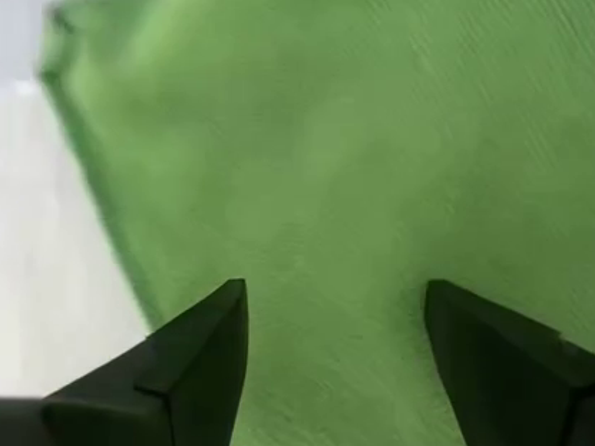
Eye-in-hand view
Question: What's the distance to pixel [410, 22] from the camera position, in centimeters? Use a full sentence.
Answer: The distance from the camera to pixel [410, 22] is 11cm.

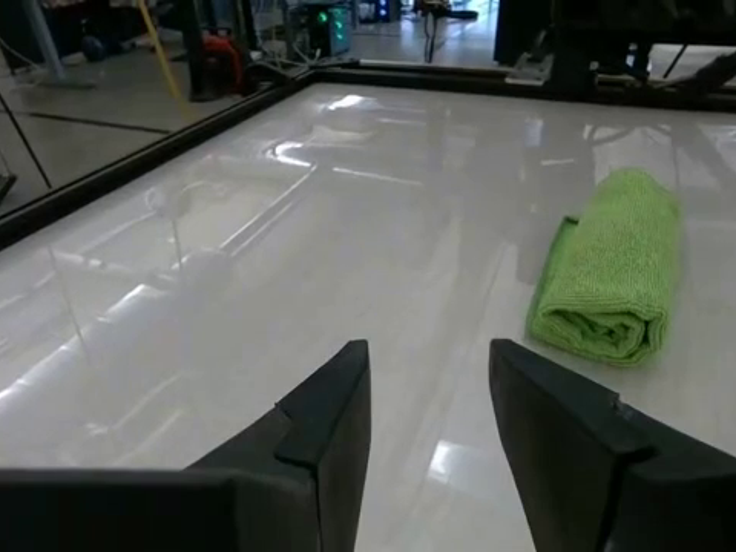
Question: What's the distance to pixel [358, 247] from the camera position, in centimeters? Use a full sentence.
Answer: The distance from the camera to pixel [358, 247] is 37cm.

